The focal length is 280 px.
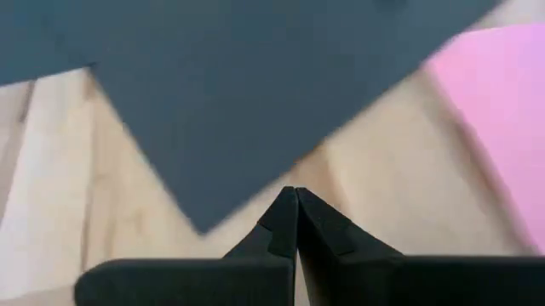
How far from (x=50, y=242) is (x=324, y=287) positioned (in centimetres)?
14.3

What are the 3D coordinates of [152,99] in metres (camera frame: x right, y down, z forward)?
(-0.075, -0.035, 0.178)

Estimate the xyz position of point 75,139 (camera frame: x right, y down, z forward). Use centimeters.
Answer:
(-11.7, -0.9, 16.7)

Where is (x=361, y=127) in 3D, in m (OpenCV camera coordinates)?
(0.054, -0.016, 0.162)

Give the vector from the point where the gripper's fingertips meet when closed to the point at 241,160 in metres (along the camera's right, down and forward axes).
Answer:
(-0.026, -0.016, 0.046)

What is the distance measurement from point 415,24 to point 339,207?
15.3 centimetres

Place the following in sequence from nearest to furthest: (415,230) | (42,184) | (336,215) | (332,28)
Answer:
(336,215) < (415,230) < (42,184) < (332,28)

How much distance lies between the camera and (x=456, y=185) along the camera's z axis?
0.143m

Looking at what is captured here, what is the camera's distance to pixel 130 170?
0.156 metres

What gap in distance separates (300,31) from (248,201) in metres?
0.132

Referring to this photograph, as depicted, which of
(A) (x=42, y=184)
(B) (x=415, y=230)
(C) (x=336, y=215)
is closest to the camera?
(C) (x=336, y=215)

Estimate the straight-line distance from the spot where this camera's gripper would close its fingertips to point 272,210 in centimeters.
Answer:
2.8

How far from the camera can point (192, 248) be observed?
135 millimetres

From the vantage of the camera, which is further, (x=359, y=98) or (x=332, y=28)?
(x=332, y=28)

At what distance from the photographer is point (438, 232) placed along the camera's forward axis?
0.436 ft

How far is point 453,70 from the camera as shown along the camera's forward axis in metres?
0.179

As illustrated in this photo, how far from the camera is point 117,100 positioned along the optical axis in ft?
0.590

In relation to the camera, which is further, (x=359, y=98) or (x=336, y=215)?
(x=359, y=98)

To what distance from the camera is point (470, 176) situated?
146mm

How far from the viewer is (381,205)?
140 mm

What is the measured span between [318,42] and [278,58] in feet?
0.104

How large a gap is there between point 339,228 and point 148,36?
20.3 centimetres

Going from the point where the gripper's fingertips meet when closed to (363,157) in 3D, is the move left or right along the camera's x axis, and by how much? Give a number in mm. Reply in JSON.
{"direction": "right", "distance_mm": 42}

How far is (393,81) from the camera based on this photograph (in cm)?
17.7

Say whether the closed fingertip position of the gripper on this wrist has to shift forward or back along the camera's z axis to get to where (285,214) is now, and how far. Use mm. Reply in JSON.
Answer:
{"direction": "back", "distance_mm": 29}

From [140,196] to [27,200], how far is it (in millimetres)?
63
